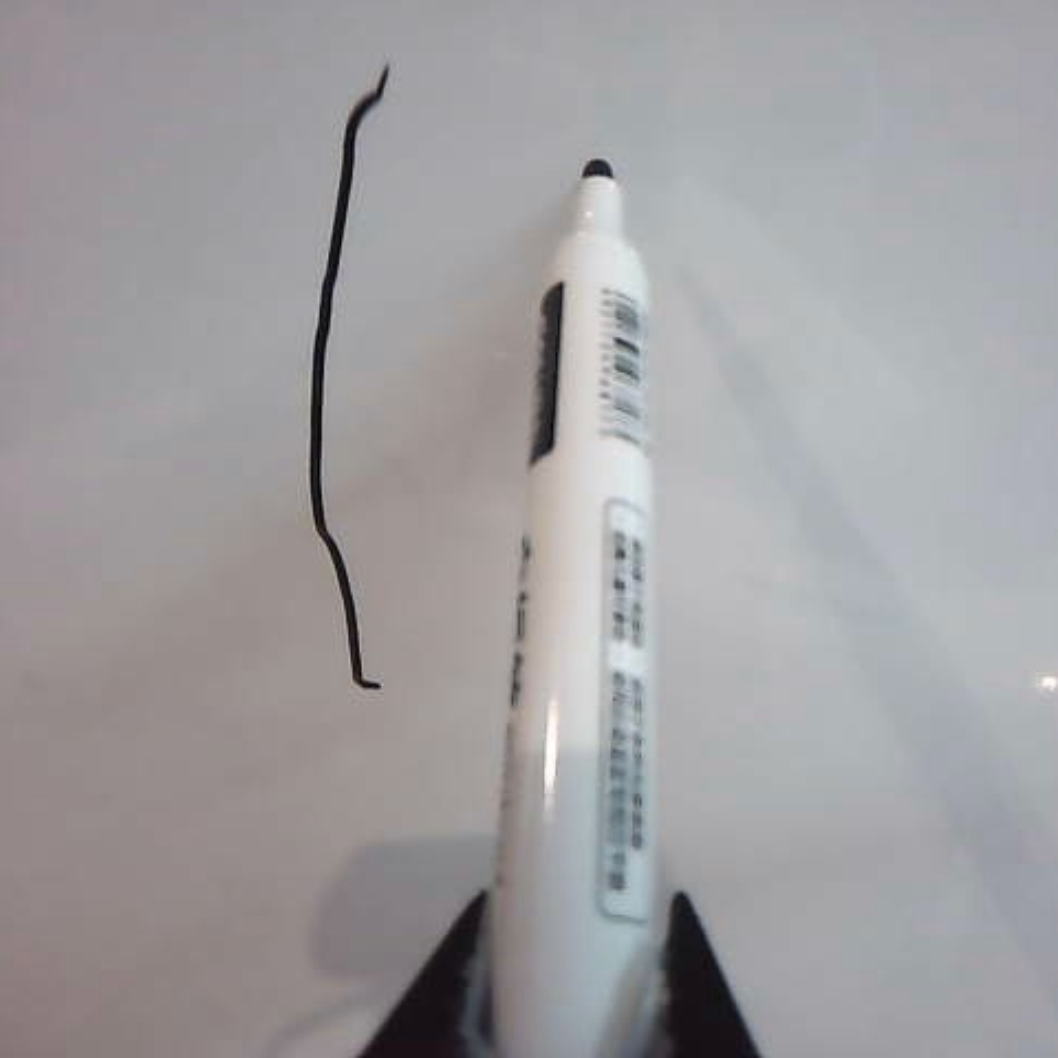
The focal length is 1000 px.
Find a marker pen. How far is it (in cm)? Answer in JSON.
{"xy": [574, 880], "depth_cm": 9.1}
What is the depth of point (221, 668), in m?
0.244
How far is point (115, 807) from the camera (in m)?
0.280
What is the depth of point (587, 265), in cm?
12.7
